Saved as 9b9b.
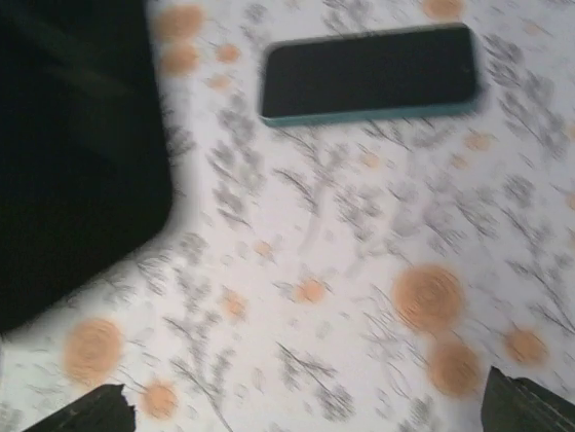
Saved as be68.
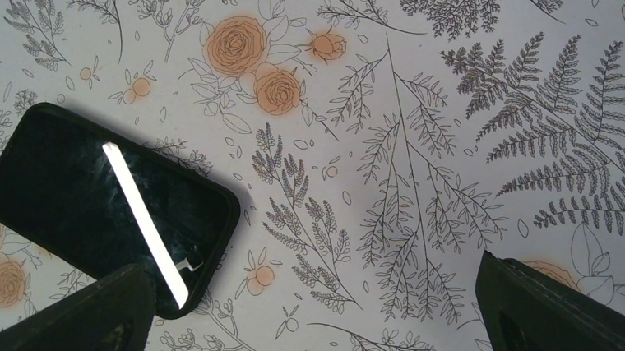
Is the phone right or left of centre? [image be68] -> left
